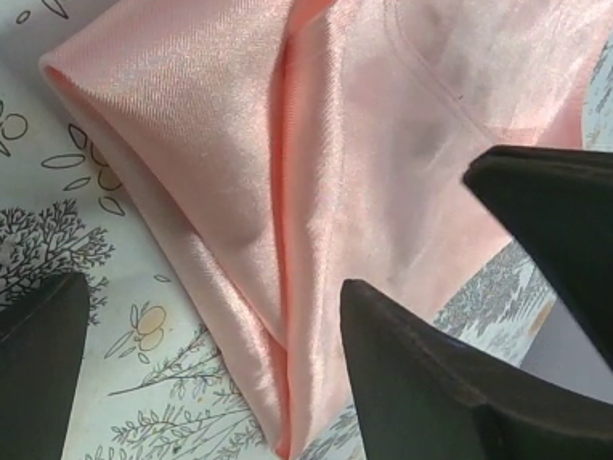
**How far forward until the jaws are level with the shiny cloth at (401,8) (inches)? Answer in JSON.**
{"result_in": 3.3}

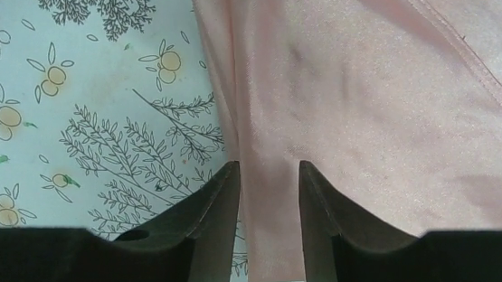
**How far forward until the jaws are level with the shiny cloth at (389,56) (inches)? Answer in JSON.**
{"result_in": 2.2}

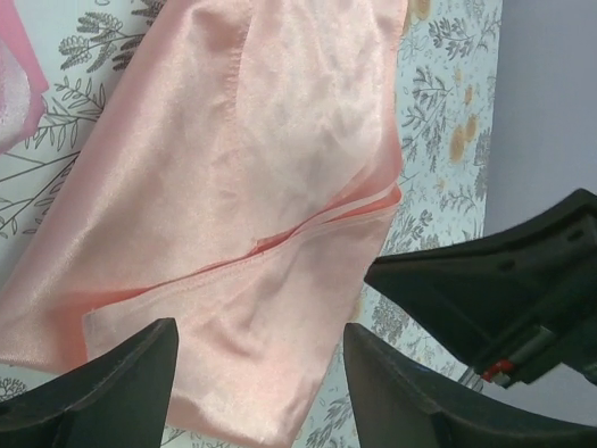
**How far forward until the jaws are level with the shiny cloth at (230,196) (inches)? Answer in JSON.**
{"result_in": 4.3}

